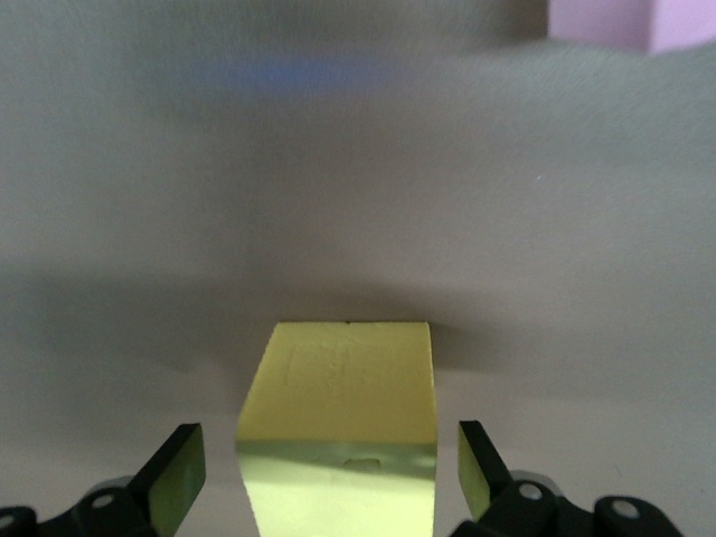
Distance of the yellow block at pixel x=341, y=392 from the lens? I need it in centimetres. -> The yellow block at pixel x=341, y=392 sits about 13.4 centimetres away.
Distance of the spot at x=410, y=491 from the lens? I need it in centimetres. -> The spot at x=410, y=491 sits about 12.1 centimetres away.
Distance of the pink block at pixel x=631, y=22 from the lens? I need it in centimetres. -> The pink block at pixel x=631, y=22 sits about 7.7 centimetres away.
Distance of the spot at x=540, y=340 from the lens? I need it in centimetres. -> The spot at x=540, y=340 sits about 17.0 centimetres away.
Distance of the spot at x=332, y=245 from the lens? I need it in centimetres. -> The spot at x=332, y=245 sits about 15.8 centimetres away.
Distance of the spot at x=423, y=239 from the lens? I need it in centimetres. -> The spot at x=423, y=239 sits about 15.3 centimetres away.
